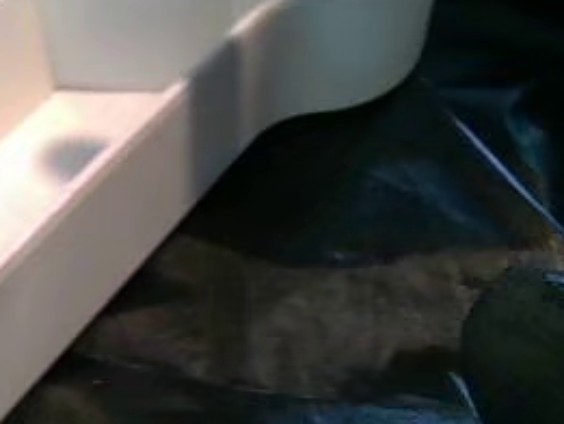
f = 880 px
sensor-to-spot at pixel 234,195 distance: 6.7 inches
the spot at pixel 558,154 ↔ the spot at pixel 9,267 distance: 4.4 inches
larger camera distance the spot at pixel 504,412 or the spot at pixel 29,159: the spot at pixel 29,159
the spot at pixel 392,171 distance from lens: 6.9 inches
